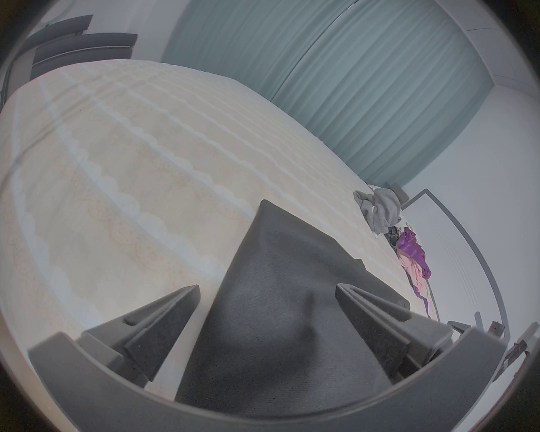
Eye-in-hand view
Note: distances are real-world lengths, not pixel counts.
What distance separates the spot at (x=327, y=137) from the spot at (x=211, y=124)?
approximately 1.436 m
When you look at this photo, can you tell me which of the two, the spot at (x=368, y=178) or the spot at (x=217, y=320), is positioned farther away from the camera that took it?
the spot at (x=368, y=178)
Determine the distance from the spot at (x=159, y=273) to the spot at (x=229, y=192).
approximately 0.106 m
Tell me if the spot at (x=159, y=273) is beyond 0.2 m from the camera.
no
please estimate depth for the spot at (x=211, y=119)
approximately 0.248 m
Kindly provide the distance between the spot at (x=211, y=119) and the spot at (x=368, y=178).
approximately 1.750 m
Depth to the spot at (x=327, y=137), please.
approximately 1.337 m
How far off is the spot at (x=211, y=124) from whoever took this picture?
approximately 0.235 m
